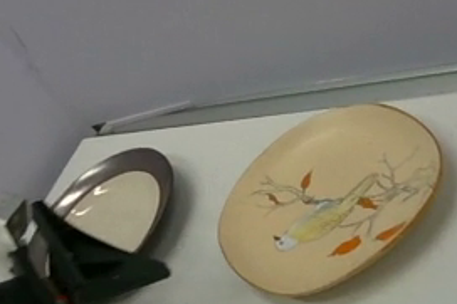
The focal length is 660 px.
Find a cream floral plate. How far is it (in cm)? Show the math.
Pixel: (335, 192)
Opposite edges: (242, 276), (415, 119)
Span in pixels = √((415 − 242)² + (276 − 119)²) = 234 px
Physical span ≈ 19.4 cm
Depth = focal length × physical span / span in pixels = 660 × 19.4 / 234 = 54.7 cm
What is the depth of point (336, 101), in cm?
66.4
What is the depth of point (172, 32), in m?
0.743
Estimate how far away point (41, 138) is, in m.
0.972
